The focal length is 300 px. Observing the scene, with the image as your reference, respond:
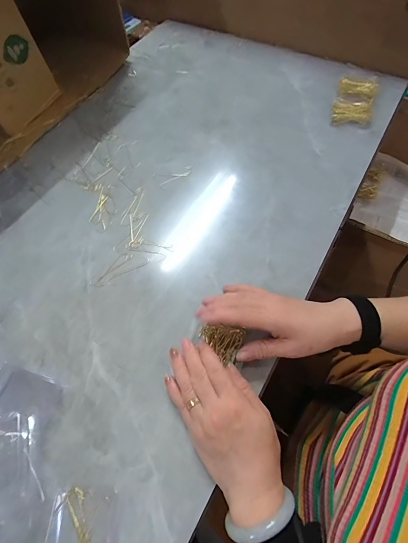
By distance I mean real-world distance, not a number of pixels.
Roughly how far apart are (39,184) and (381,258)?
25.38 inches

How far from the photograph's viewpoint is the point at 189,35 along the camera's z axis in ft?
2.485

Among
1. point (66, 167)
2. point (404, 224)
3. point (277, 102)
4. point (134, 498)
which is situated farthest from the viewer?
point (404, 224)

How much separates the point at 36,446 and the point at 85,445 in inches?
2.13

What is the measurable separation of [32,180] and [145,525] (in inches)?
20.54

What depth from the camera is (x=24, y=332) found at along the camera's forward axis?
39.2 cm

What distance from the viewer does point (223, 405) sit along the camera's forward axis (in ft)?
0.955

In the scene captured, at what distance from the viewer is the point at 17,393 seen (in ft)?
1.175

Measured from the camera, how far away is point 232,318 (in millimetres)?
315

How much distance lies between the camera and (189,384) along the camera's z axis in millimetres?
314

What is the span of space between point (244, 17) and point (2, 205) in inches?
28.08

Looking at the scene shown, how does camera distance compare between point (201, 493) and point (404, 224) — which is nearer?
point (201, 493)

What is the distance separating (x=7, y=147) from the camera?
0.561m

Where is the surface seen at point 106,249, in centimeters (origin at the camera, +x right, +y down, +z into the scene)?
(-14.5, -3.4, 44.7)

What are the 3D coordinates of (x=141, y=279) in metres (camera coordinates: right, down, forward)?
(-0.087, 0.010, 0.418)

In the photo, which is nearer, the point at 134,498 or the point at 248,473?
the point at 248,473

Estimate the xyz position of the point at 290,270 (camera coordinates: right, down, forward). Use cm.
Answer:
(12.1, -0.2, 41.2)

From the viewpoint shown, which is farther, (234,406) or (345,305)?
(345,305)

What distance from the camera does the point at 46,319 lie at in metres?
0.398

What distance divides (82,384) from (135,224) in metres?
0.236

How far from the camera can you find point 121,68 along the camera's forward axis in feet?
2.245

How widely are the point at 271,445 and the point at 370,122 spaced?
1.876 ft

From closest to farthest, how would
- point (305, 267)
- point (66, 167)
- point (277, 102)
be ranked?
1. point (305, 267)
2. point (66, 167)
3. point (277, 102)
